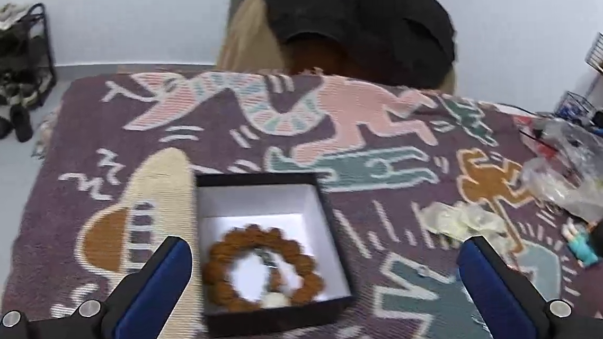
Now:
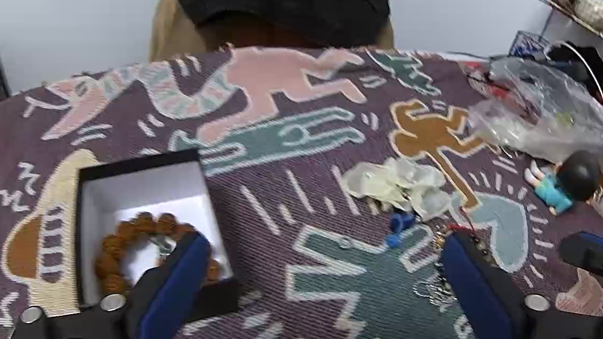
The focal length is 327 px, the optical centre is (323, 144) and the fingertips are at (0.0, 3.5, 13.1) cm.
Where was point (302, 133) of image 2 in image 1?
[386, 167]
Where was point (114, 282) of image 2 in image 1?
[224, 289]
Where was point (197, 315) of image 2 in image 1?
[295, 325]
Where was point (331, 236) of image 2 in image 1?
[411, 264]
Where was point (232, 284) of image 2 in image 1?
[346, 299]
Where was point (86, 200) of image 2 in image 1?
[198, 206]
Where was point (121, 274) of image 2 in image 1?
[228, 282]
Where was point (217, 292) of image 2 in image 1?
[326, 305]
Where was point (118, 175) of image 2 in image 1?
[232, 186]
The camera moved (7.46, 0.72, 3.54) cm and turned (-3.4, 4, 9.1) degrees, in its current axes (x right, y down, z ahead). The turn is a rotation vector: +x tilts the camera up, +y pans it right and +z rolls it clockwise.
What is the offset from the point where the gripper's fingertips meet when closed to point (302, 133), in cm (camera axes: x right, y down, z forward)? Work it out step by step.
In image 1: (386, 167)
Lens distortion: small
With the camera's turn undone = (386, 167) rotated by (3.4, -4, -9.1) degrees = (364, 139)
Parallax in x = 364 - 302 = 62 px
Pixels from centre = 364 - 323 = 41 px
Depth = (focal length × move right - pixels from centre × move ahead) / parallax = (327 × 7.46 - 41 × 3.54) / 62 = (2439.42 - 145.14) / 62 = 2294.28 / 62 = 37.0 cm
Right of the camera = (x - centre x) × depth / focal length = (302 - 323) × 37.0 / 327 = -2.4 cm
Down from the camera = (y - centre y) × depth / focal length = (133 - 144) × 37.0 / 327 = -1.2 cm
From the fingertips = (right, down, depth) - fingertips = (-2.4, -1.2, 37.0) - (0.0, 3.5, 13.1) = (-2.4, -4.7, 23.9) cm
Is that point where the fingertips would close? no
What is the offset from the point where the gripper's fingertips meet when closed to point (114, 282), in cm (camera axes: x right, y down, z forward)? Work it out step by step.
In image 1: (224, 289)
Lens distortion: too large to triangulate
Depth by eye ≈ 17.7 cm
Right of the camera ≈ -14.4 cm
Down from the camera ≈ 9.5 cm
From the fingertips = (right, down, depth) - fingertips = (-14.4, 9.5, 17.7) - (0.0, 3.5, 13.1) = (-14.4, 6.0, 4.6) cm
Is that point where the fingertips would close? no
